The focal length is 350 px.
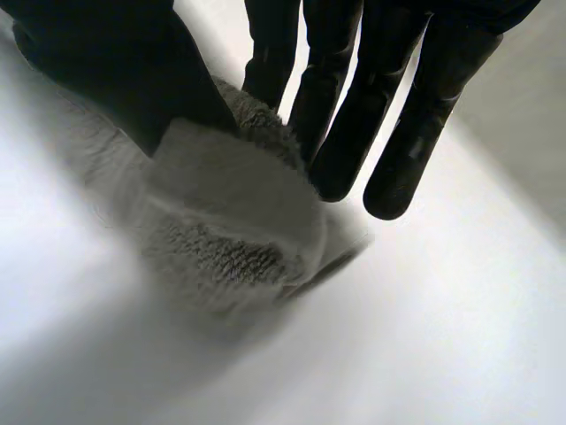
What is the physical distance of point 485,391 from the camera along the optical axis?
274 millimetres

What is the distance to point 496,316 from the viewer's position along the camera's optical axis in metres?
0.330

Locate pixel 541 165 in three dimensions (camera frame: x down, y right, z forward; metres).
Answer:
(-0.071, 0.419, 0.551)

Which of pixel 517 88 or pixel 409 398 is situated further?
pixel 517 88

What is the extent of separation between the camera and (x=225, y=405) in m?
0.182

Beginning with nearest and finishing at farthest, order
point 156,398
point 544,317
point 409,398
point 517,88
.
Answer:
point 156,398 < point 409,398 < point 544,317 < point 517,88

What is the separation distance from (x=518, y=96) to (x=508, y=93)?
0.014m

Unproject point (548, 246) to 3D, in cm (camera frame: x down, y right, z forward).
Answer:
(5.1, 37.2, 47.7)

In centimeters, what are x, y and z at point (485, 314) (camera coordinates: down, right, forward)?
(9.8, 19.1, 32.2)

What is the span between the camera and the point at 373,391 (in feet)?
0.742

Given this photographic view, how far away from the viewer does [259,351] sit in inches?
8.08

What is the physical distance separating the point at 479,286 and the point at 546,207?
336 mm

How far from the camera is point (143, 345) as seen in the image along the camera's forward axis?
18.0 centimetres

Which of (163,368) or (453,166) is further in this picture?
(453,166)

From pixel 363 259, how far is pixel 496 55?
47.1cm

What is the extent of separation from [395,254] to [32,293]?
259 mm

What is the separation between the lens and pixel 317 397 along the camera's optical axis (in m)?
0.207

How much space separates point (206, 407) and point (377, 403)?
11.2 centimetres

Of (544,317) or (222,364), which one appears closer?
(222,364)

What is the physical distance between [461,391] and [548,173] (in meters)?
0.453

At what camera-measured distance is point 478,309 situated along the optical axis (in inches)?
12.64

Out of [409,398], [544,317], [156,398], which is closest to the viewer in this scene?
[156,398]

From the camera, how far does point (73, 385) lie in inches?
6.25
